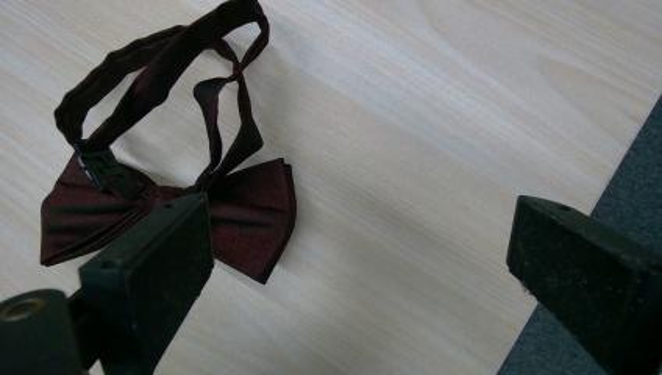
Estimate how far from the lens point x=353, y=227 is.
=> 6.7 in
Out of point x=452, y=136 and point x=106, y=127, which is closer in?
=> point x=106, y=127
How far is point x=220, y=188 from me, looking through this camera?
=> 6.2 in
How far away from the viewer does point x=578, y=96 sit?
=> 6.5 in
